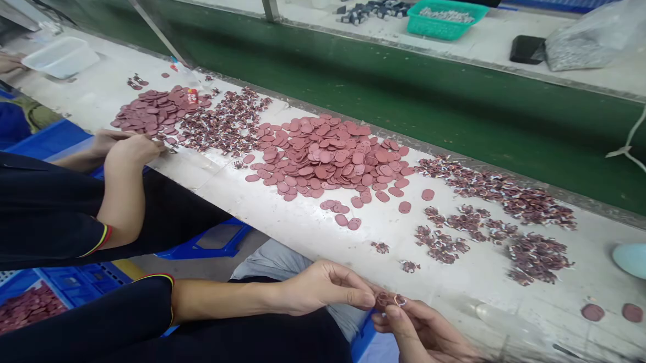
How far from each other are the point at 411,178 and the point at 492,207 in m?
0.170

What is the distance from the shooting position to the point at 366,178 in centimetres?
38.8

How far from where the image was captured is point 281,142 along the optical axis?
447 millimetres

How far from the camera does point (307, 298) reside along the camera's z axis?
7.83 inches

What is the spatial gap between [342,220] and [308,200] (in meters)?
0.093

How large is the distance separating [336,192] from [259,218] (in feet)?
0.610

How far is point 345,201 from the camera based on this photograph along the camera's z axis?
376 millimetres

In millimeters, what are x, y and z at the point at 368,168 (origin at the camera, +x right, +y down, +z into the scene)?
(99, -35, 388)

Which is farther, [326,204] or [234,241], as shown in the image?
[234,241]

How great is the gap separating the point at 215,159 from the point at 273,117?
213 millimetres

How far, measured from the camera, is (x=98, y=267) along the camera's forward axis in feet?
3.315

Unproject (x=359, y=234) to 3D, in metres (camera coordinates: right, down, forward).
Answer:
(0.074, 0.144, 0.346)

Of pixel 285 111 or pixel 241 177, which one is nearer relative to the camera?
pixel 241 177

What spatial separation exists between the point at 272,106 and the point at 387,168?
0.389 meters

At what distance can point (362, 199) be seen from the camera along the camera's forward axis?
0.377m

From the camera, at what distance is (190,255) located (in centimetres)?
68.9

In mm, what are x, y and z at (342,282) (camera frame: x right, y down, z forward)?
(29, 202, 246)

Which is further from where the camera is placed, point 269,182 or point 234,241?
point 234,241

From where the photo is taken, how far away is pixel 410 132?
47.0 cm

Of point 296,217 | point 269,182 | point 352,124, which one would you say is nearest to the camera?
point 296,217

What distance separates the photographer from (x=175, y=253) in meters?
0.600

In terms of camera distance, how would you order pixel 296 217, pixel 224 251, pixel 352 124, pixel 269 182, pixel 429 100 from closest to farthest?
pixel 296 217 → pixel 269 182 → pixel 352 124 → pixel 429 100 → pixel 224 251

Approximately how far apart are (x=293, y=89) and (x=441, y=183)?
532mm
